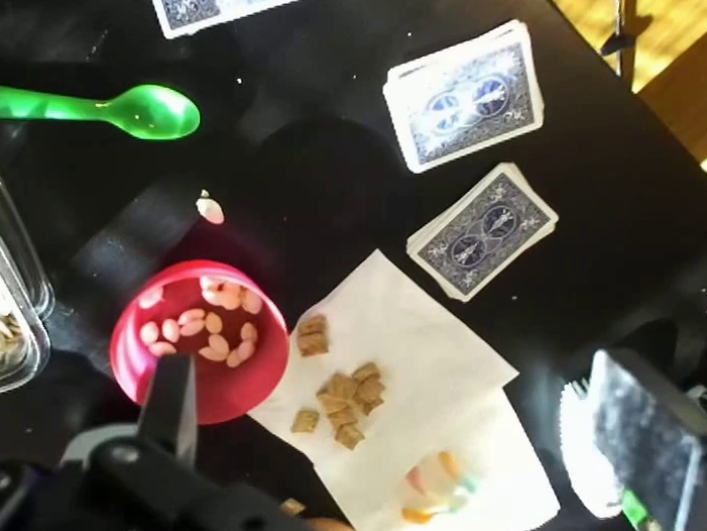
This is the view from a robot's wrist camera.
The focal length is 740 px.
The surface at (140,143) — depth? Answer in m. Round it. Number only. 0.46
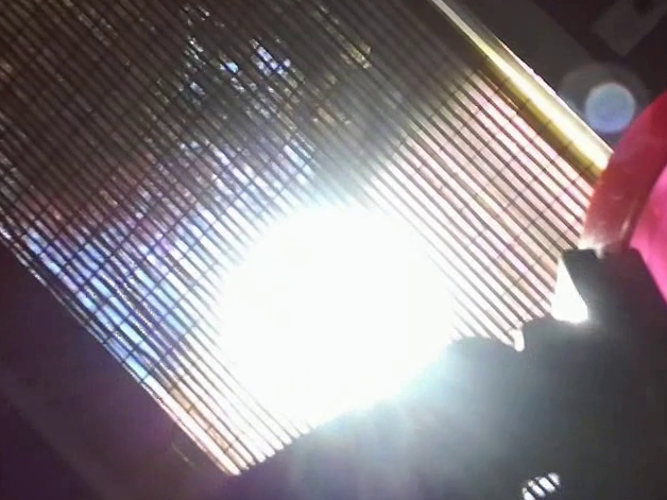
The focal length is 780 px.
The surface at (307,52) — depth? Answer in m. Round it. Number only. 1.35
